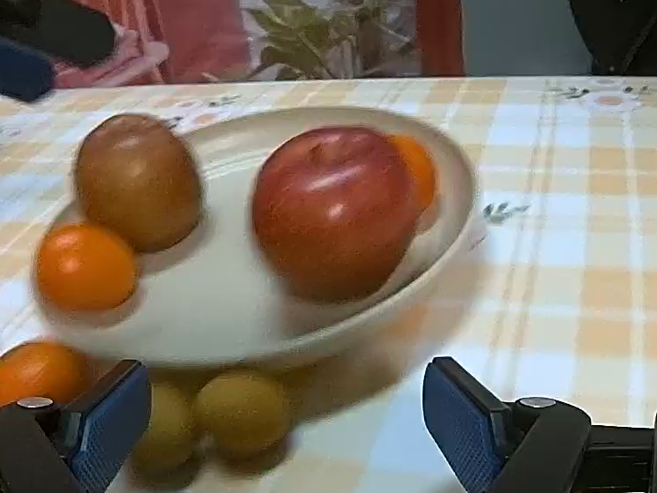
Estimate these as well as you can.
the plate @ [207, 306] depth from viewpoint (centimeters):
26.4
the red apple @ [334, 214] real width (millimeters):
57
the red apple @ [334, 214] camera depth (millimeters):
213
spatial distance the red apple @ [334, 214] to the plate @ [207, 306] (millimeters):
79
